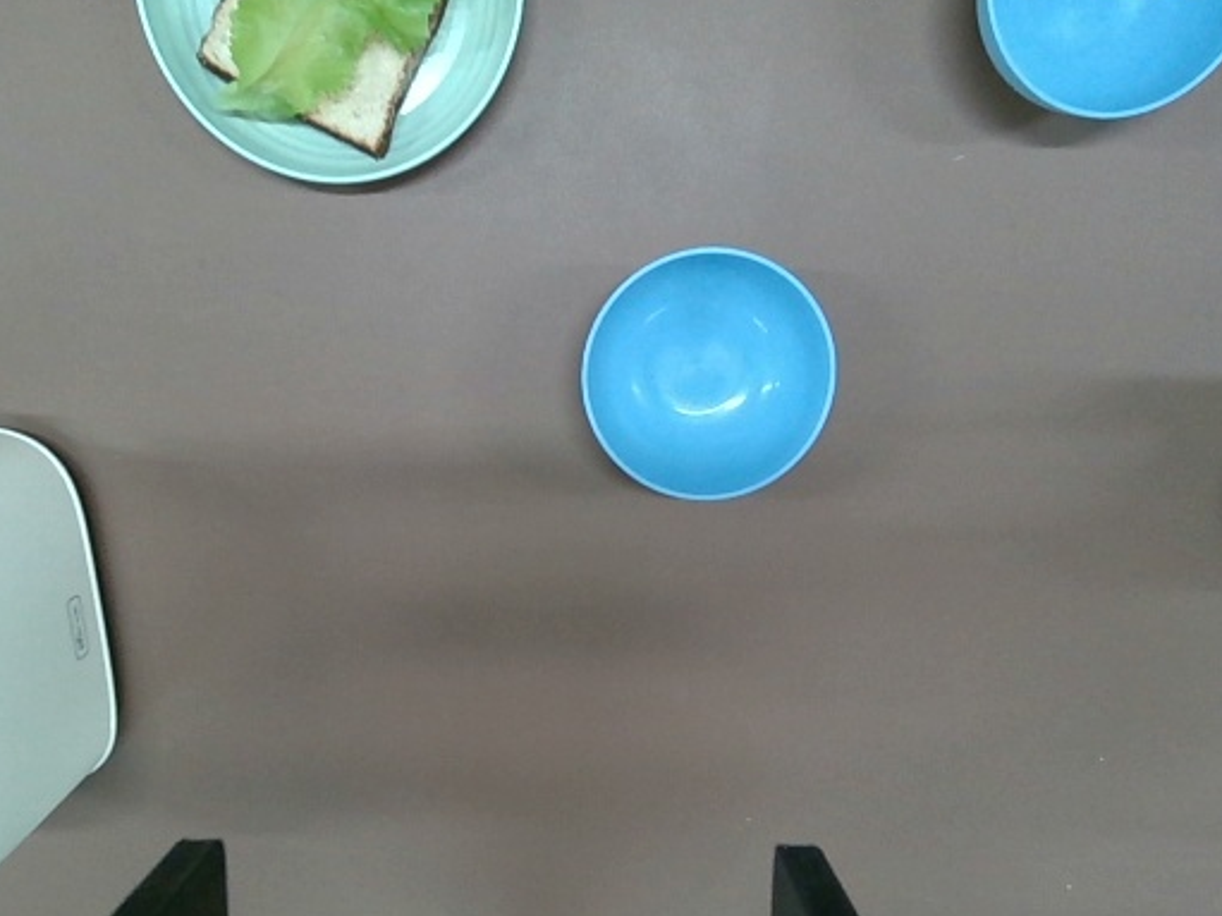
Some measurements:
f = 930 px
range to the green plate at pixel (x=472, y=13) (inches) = 19
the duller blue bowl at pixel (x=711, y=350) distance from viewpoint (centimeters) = 52
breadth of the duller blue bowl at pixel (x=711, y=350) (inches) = 5
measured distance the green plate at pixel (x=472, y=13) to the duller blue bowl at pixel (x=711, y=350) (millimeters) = 220
